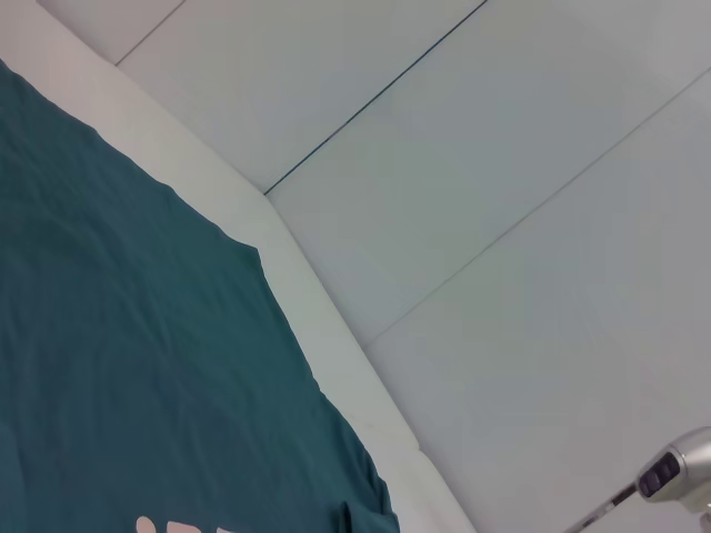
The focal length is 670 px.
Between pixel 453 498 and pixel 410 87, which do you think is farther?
pixel 410 87

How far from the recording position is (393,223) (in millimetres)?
1104

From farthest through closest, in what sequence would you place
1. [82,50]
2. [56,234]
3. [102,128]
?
[82,50], [102,128], [56,234]

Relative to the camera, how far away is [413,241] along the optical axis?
1075 millimetres

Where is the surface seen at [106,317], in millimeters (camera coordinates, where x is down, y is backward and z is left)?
(29, -439, 156)

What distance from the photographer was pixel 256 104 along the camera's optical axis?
3.618ft

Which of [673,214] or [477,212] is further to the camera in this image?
[477,212]

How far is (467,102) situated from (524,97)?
0.307 ft

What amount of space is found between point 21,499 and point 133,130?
1.980ft

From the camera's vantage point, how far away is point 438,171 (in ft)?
3.583

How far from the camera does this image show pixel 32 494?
0.282m

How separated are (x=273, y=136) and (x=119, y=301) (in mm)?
738

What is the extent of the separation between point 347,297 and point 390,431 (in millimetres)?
301

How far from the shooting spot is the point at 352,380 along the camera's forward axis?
0.865 m

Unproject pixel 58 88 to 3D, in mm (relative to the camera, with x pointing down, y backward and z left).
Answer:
(-182, -677, 287)

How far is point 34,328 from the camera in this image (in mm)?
367

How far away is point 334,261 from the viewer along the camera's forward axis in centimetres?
113.4

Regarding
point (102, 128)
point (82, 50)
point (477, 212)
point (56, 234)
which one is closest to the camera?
point (56, 234)

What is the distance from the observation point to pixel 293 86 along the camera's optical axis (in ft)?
3.638

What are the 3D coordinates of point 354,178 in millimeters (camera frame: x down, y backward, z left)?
(-161, -1167, -11)

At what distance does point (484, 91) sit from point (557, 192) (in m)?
0.220

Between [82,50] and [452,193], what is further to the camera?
[452,193]

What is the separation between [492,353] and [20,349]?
0.712m
